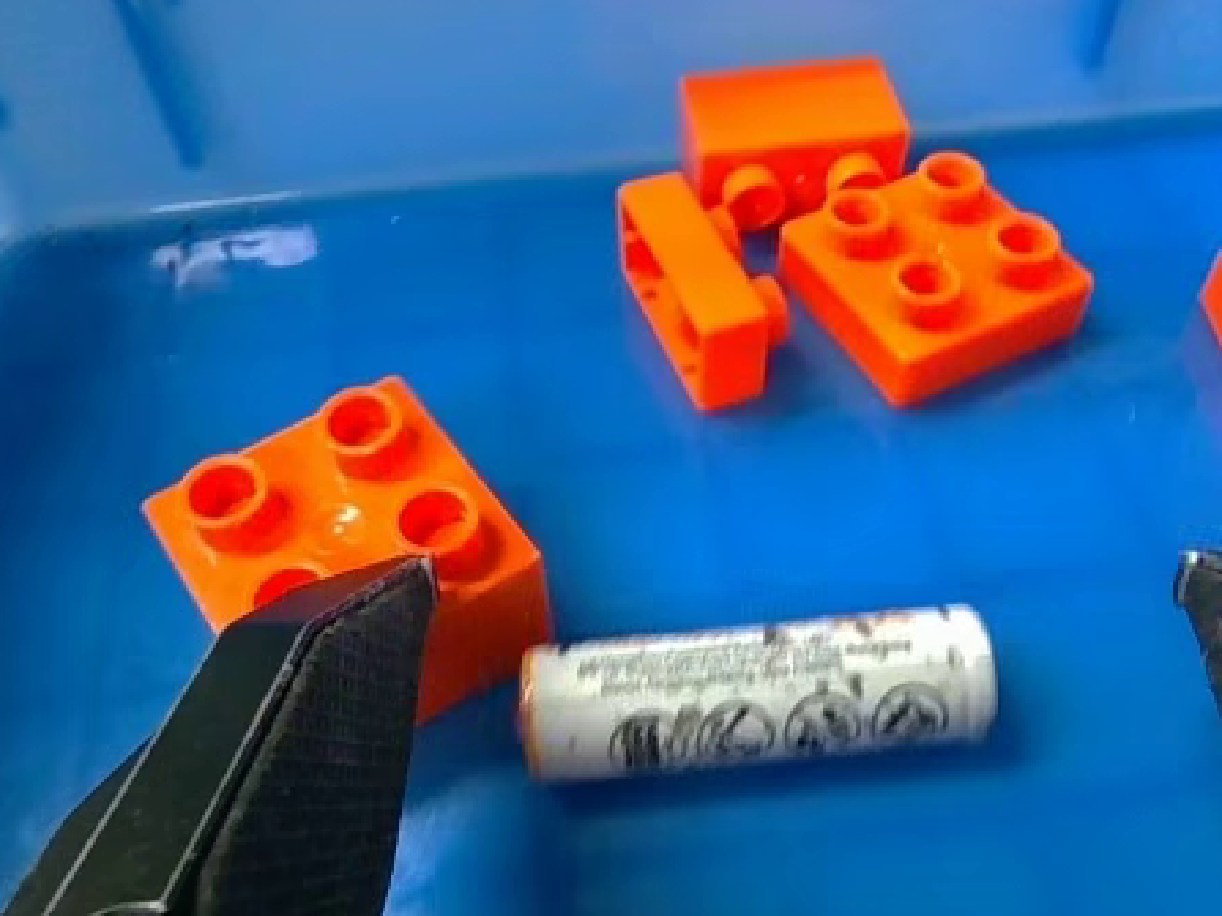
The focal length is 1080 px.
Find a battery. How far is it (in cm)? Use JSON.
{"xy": [876, 682], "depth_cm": 11.2}
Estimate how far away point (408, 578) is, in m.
0.101
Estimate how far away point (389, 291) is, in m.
0.163
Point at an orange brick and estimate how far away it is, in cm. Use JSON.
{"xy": [930, 277], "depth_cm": 15.0}
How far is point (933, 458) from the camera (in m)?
0.142
